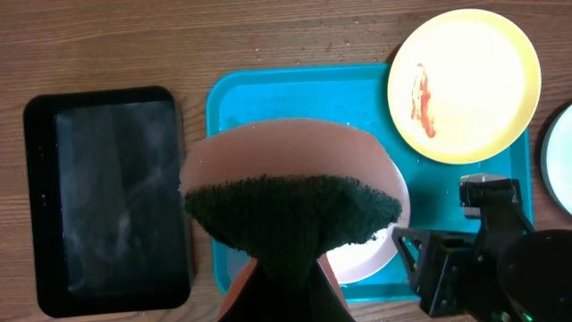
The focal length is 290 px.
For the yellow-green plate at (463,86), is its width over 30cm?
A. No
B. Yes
A
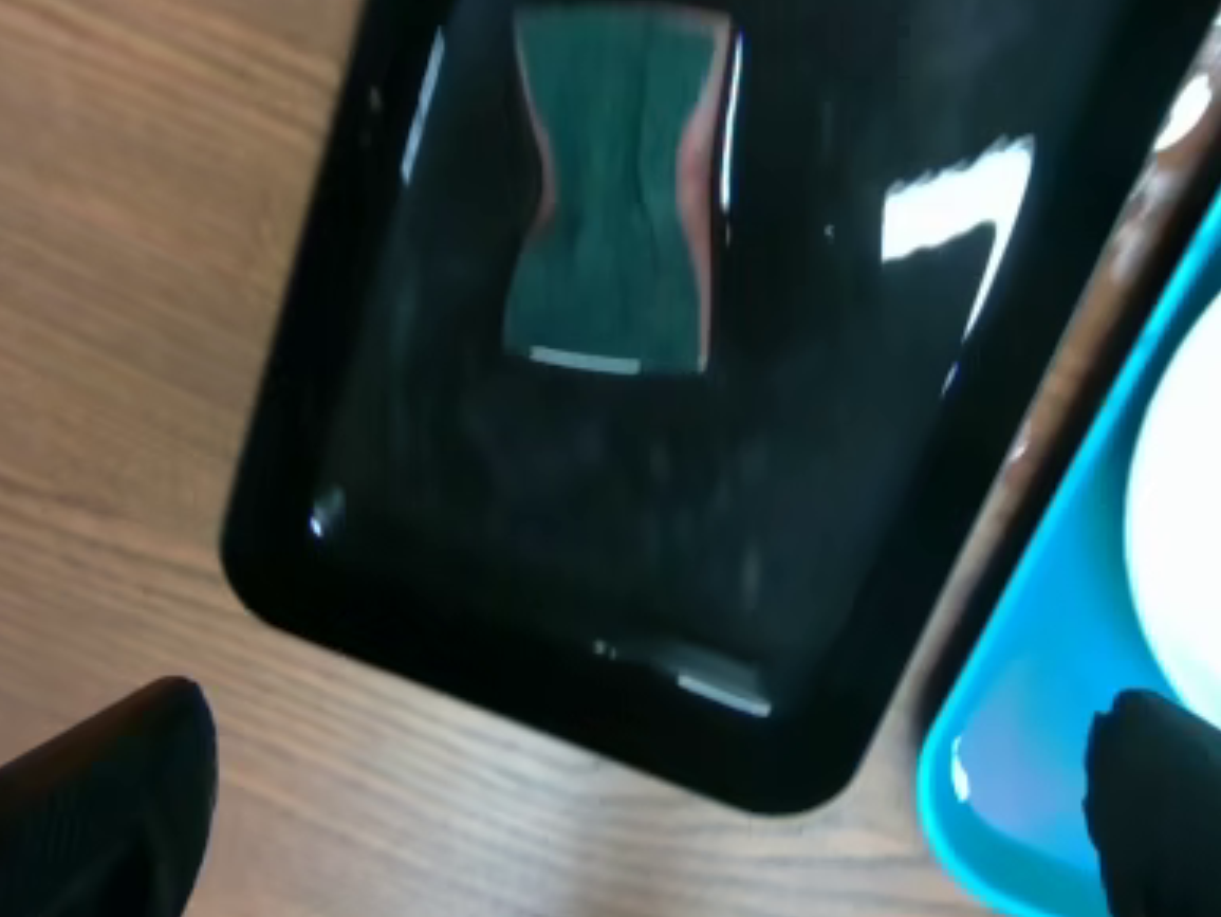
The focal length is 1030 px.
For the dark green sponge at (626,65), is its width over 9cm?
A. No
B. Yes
A
